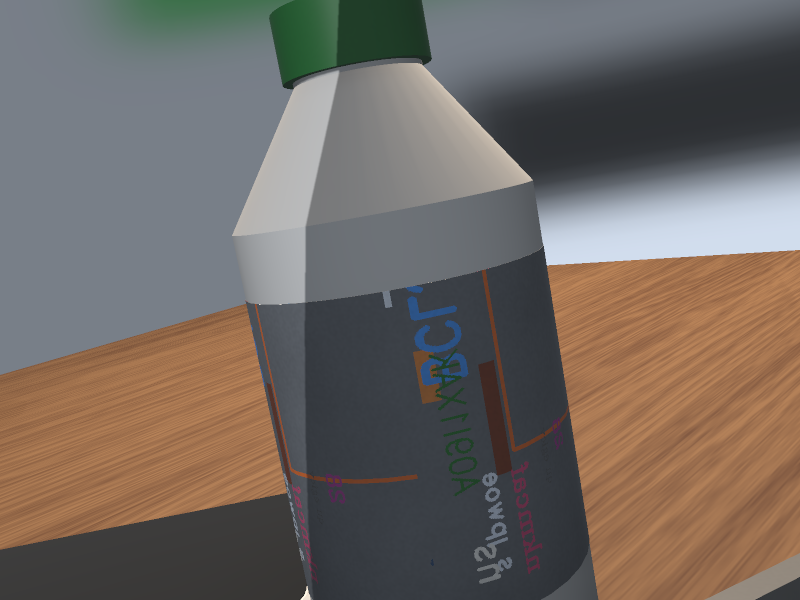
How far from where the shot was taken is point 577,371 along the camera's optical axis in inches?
13.46

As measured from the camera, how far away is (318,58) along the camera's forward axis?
14.3cm

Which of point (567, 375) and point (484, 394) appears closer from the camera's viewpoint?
point (484, 394)

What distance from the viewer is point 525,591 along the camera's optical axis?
0.472 feet

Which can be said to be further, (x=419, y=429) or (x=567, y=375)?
(x=567, y=375)

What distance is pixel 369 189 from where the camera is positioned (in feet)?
0.43

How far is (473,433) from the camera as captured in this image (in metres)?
0.14

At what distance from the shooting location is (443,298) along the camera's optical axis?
0.13 meters

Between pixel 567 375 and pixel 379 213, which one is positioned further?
pixel 567 375

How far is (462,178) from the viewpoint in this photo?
0.14m

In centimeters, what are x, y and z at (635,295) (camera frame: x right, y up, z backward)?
(14.3, 0.3, -47.9)

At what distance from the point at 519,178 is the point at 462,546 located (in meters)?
0.07

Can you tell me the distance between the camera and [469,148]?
14.1 centimetres

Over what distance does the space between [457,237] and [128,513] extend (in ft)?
0.63

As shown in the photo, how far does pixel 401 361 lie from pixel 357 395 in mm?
10

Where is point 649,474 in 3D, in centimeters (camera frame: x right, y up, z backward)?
(7.2, -5.0, -22.6)

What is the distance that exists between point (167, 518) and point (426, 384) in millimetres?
138

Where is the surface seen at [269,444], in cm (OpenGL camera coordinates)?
(-5.3, -5.9, -32.0)

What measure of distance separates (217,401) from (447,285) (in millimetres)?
298

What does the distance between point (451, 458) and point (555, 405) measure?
2.5cm

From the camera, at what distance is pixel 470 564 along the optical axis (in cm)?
14.0
